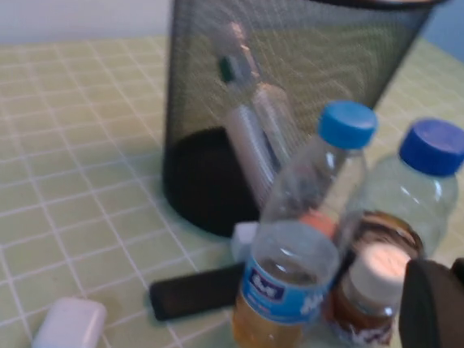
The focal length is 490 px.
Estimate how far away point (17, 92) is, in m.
0.596
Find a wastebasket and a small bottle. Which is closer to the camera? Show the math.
Wastebasket: at (328, 45), depth ≈ 38.5 cm
Small bottle: at (363, 304), depth ≈ 29.0 cm
Compare the depths: 29.0 < 38.5
Closer to the camera: small bottle
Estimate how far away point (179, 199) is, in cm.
48.2
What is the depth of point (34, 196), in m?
0.479
